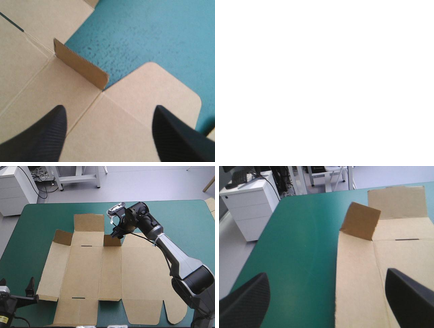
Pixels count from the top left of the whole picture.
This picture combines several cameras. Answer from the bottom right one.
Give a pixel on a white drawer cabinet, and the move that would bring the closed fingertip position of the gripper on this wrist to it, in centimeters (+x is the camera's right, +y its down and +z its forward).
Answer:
(249, 206), offset (-73.1, -33.5, 148.2)

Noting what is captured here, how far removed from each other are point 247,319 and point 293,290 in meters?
0.30

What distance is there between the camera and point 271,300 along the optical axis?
0.37m

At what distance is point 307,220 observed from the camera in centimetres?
60.0

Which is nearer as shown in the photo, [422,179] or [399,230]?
[399,230]

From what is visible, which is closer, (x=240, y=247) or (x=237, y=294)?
(x=237, y=294)

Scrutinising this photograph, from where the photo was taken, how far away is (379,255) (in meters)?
0.43

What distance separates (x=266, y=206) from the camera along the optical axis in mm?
1609

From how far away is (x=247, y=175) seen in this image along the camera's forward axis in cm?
176.6

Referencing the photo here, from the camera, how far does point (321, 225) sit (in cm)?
56.3

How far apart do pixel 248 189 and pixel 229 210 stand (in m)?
0.31

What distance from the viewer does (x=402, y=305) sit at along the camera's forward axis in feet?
0.32

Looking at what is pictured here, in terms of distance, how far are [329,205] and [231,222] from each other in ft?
7.23

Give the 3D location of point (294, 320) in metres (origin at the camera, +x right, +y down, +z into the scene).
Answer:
(-0.061, 0.161, 0.332)

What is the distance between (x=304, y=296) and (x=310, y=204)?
1.368 feet

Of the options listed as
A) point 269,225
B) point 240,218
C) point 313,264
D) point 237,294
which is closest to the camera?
point 237,294

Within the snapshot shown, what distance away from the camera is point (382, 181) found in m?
2.50

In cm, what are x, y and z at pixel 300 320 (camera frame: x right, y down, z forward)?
(-4.9, 16.1, 33.0)
